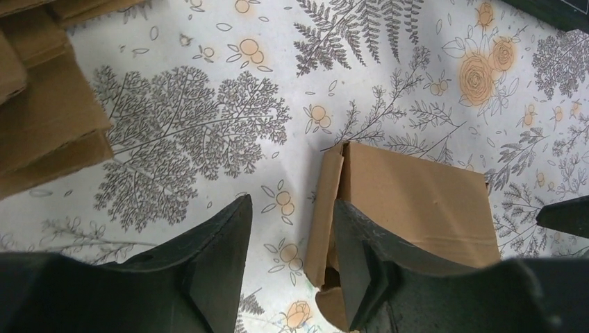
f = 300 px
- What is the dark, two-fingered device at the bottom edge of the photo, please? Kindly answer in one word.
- Gripper
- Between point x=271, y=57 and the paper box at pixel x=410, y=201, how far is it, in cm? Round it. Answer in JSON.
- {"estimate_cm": 13}
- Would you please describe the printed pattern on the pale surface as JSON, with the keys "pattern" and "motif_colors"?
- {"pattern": "floral and leafy", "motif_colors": ["grey", "orange"]}
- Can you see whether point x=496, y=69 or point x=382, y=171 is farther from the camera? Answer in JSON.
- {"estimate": "point x=496, y=69"}
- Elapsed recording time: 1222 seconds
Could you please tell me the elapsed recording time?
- The elapsed recording time is 1222 seconds.
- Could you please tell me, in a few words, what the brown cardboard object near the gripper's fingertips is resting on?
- On the floral-patterned surface
